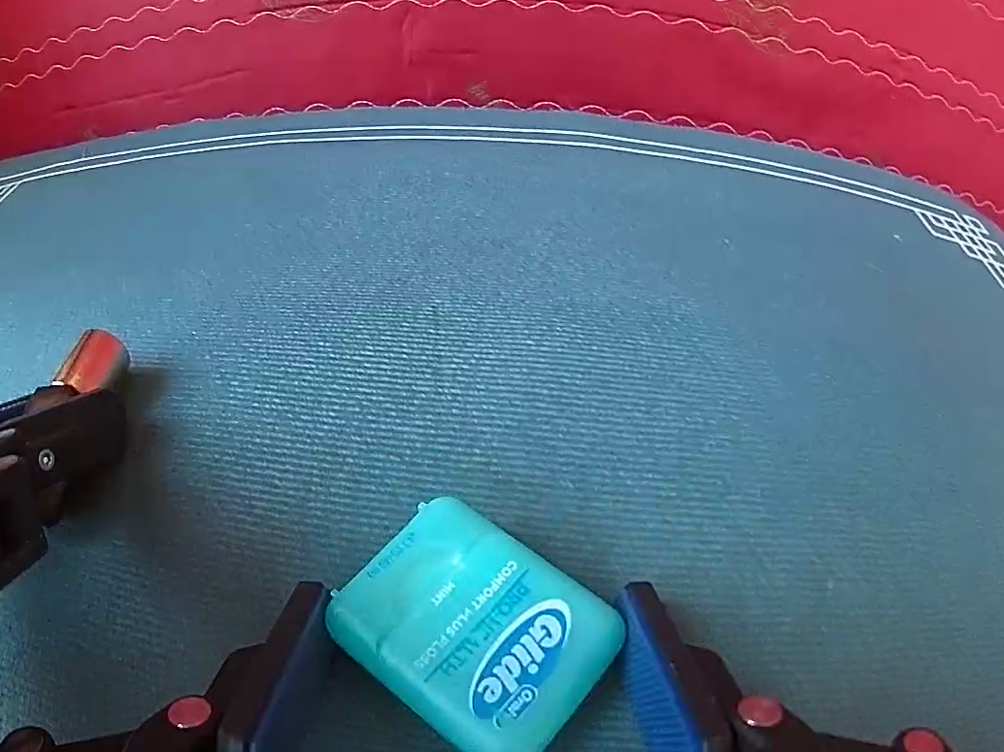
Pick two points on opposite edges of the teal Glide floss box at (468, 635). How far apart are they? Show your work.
Physical size ≈ 3.8 cm
Edges: (409, 709), (535, 553)
Apparent size = √((535 - 409)² + (709 - 553)²) = 201 px
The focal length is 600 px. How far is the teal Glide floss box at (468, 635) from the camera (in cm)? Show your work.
Distance from the camera = focal length × physical size / apparent size = 600 × 3.8 / 201 = 11.3 cm
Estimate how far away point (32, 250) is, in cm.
23.4
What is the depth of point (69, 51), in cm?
30.3
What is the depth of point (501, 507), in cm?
14.6
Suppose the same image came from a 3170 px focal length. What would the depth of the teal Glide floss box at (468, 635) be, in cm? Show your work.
Distance from the camera = focal length × physical size / apparent size = 3170 × 3.8 / 201 = 59.9 cm
